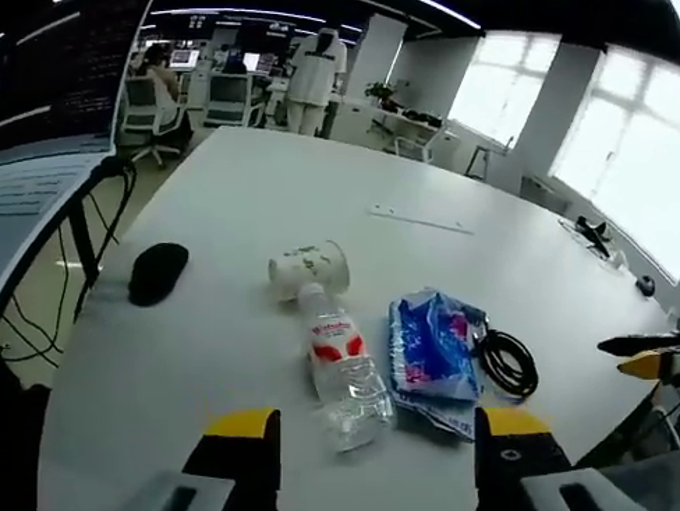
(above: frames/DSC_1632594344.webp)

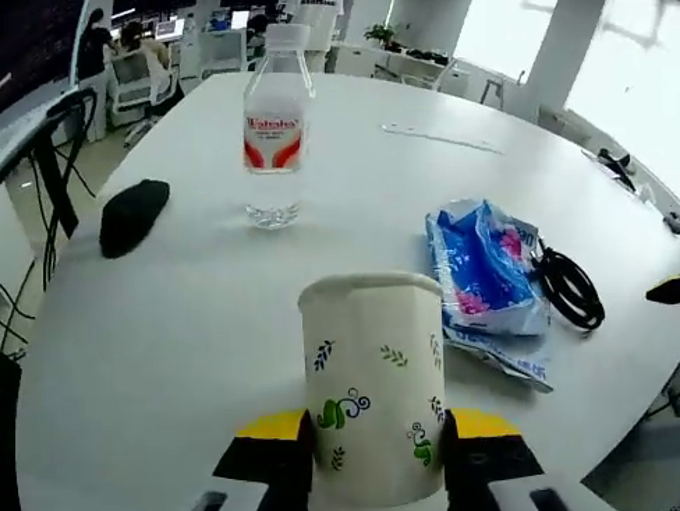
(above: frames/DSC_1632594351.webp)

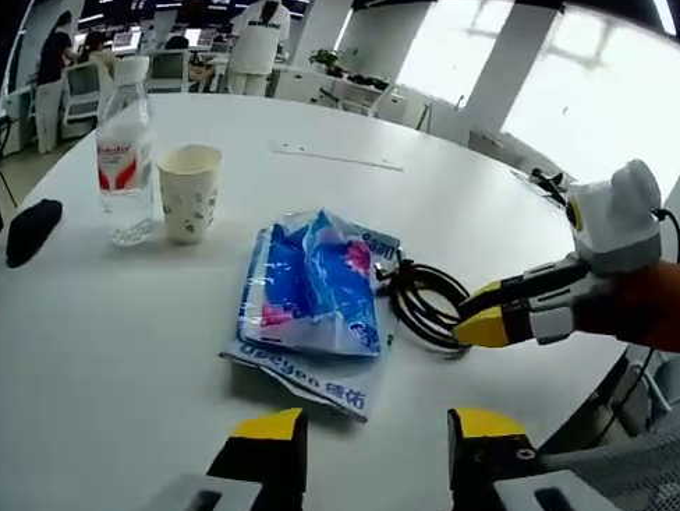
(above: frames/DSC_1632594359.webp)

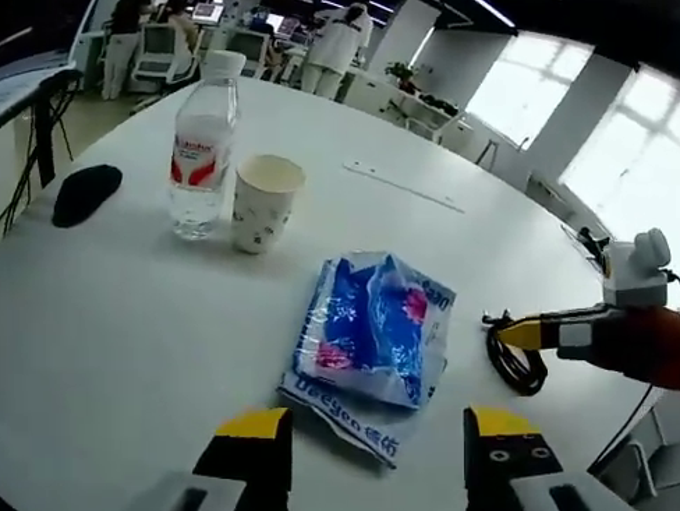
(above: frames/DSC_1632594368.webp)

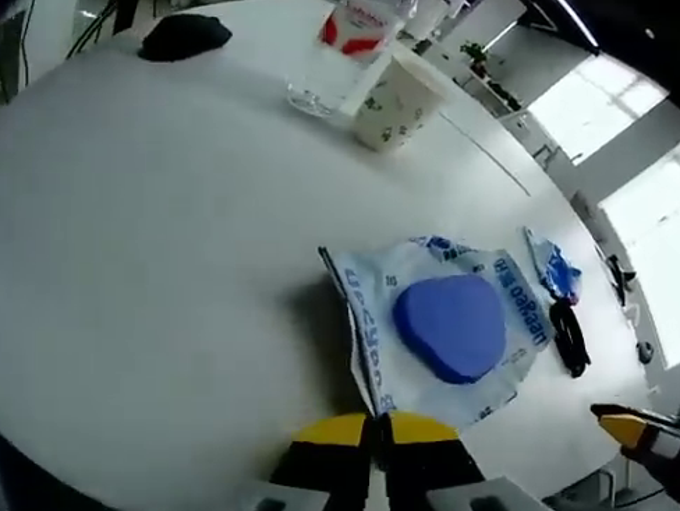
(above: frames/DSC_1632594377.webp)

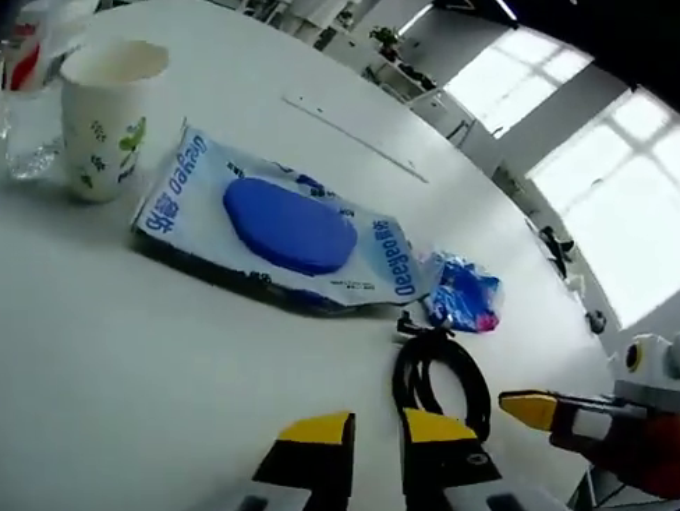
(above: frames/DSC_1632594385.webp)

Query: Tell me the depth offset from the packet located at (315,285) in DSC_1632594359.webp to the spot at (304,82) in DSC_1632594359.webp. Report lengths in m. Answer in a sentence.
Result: The spot at (304,82) in DSC_1632594359.webp sits deeper in the scene than the packet located at (315,285) in DSC_1632594359.webp, by 2.71 metres.
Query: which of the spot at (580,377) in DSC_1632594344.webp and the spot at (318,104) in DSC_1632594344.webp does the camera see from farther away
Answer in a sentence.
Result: Comparing the spot at (318,104) in DSC_1632594344.webp and the spot at (580,377) in DSC_1632594344.webp, the more distant object is the spot at (318,104) in DSC_1632594344.webp.
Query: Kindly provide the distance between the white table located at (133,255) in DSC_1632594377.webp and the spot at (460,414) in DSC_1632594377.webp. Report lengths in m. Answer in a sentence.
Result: Going straight from the white table located at (133,255) in DSC_1632594377.webp to the spot at (460,414) in DSC_1632594377.webp covers 0.19 metres.
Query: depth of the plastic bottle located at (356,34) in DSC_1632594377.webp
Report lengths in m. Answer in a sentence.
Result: The distance between the lens and the plastic bottle located at (356,34) in DSC_1632594377.webp is 0.17 metres.
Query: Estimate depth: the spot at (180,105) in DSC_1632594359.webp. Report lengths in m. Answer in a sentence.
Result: The picture puts the spot at (180,105) in DSC_1632594359.webp at a depth of 0.69 metres.
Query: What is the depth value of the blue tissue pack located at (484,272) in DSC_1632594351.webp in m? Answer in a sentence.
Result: Relative to the camera, the blue tissue pack located at (484,272) in DSC_1632594351.webp sits at a depth of 0.22 metres.
